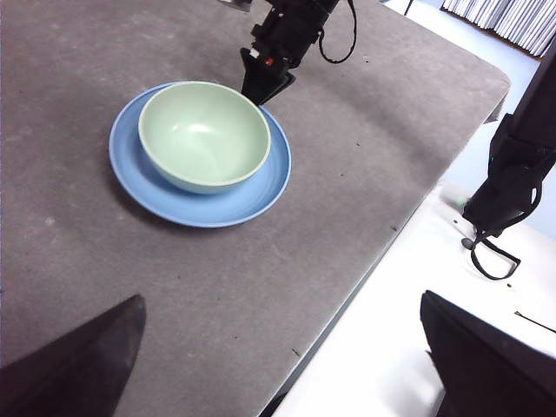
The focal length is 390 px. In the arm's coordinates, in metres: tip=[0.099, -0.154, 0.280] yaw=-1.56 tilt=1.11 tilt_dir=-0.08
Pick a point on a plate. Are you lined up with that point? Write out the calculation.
Plate: pixel (261, 186)
Where the gripper would land, going straight down: below the image
Error right in the image ≈ 0.013 m
Error up in the image ≈ 0.287 m
Image right, in the arm's axes = (cos(yaw), sin(yaw)) = (cos(-1.56), sin(-1.56)) = (0.011, -1.000)
Image up, in the arm's axes = (-sin(yaw), cos(yaw)) = (1.000, 0.011)
Move = error right * image right + error up * image up = 0.013 * (0.011, -1.000) + 0.287 * (1.000, 0.011) = (0.287, -0.010) m
New position = tip + move = (0.099, -0.154) + (0.287, -0.010) = (0.386, -0.164) m
Distance to move = sqrt(0.287^2 + (-0.010)^2) = 0.287 m
Lined up (within 0.02 m)? 0.287 >= 0.02, so no
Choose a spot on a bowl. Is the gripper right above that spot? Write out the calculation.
Bowl: pixel (204, 134)
Where the gripper would land, going straight down: below the image
Error right in the image ≈ -0.064 m
Error up in the image ≈ 0.347 m
Image right, in the arm's axes = (cos(yaw), sin(yaw)) = (cos(-1.56), sin(-1.56)) = (0.011, -1.000)
Image up, in the arm's axes = (-sin(yaw), cos(yaw)) = (1.000, 0.011)
Move = error right * image right + error up * image up = -0.064 * (0.011, -1.000) + 0.347 * (1.000, 0.011) = (0.346, 0.068) m
New position = tip + move = (0.099, -0.154) + (0.346, 0.068) = (0.445, -0.086) m
Distance to move = sqrt(0.346^2 + 0.068^2) = 0.353 m
Lined up (within 0.02 m)? 0.353 >= 0.02, so no
